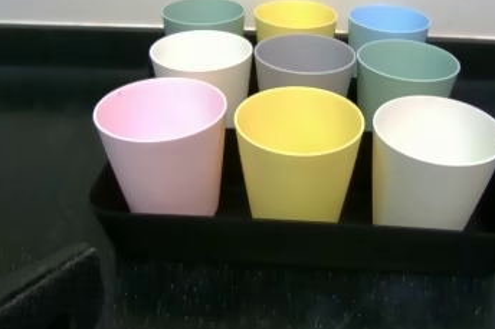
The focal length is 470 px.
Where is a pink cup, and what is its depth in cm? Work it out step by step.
Location: (157, 117)
Edges: (156, 213), (161, 78)
Size in pixels = √((161 - 156)² + (213 - 78)²) = 135 px
Physical size ≈ 8.6 cm
Depth = focal length × physical size / size in pixels = 470 × 8.6 / 135 = 29.9 cm
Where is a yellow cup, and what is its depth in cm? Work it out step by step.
Location: (298, 122)
Edges: (293, 218), (301, 86)
Size in pixels = √((301 - 293)² + (218 - 86)²) = 132 px
Physical size ≈ 8.3 cm
Depth = focal length × physical size / size in pixels = 470 × 8.3 / 132 = 29.6 cm
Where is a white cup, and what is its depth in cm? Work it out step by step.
Location: (439, 137)
Edges: (439, 98), (439, 227)
Size in pixels = 227 - 98 = 129 px
Physical size ≈ 8.0 cm
Depth = focal length × physical size / size in pixels = 470 × 8.0 / 129 = 29.1 cm
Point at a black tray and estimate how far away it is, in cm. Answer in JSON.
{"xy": [230, 237], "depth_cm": 27.5}
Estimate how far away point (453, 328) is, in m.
0.259
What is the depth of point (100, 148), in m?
0.386
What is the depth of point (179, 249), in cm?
28.3
